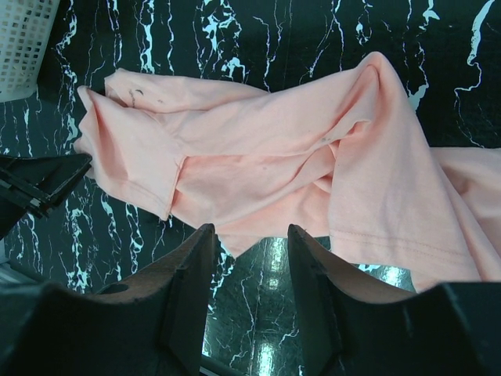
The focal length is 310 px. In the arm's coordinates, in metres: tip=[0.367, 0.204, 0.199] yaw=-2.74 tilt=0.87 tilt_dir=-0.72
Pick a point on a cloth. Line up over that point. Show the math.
Cloth: at (329, 156)
Going straight down, the gripper lands at: (328, 194)
Error right in the image ≈ 0.001 m
Error up in the image ≈ 0.036 m
Image right, in the arm's axes = (cos(yaw), sin(yaw)) = (cos(-2.74), sin(-2.74)) = (-0.920, -0.391)
Image up, in the arm's axes = (-sin(yaw), cos(yaw)) = (0.391, -0.920)
Move = error right × image right + error up × image up = 0.001 × (-0.920, -0.391) + 0.036 × (0.391, -0.920) = (0.013, -0.034) m
Goal = tip + move = (0.367, 0.204) + (0.013, -0.034) = (0.380, 0.170) m
Length of the move = √(0.013² + (-0.034)²) = 0.036 m
Already lined up (within 0.02 m)? 0.036 ≥ 0.02, so no
